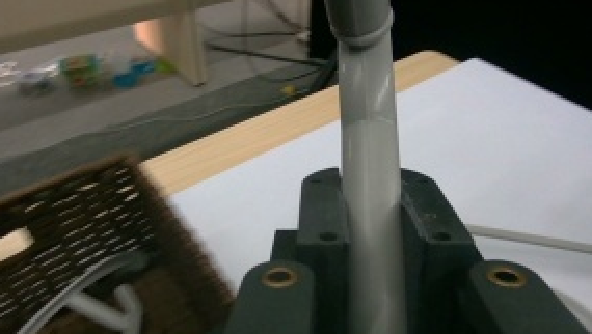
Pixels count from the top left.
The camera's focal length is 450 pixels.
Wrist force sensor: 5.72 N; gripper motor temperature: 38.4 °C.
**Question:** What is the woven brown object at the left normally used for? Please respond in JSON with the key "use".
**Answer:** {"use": "holding or storing items"}

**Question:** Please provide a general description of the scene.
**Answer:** A dark gripper grasps a pale grey, tube-like object above a table with a light wooden edge and a white surface. A brown woven basket containing a few pale items is at the lower left. Beyond the table, the floor is visible with cables and some colourful items lying on it.

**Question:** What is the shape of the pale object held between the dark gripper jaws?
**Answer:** Long and cylindrical, like a tube.

**Question:** Find the depth of the grey bar at (370, 183). Tell me briefly.
**Answer:** 9.7 cm.

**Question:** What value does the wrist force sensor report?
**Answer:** The wrist force sensor reports 5.72 N.

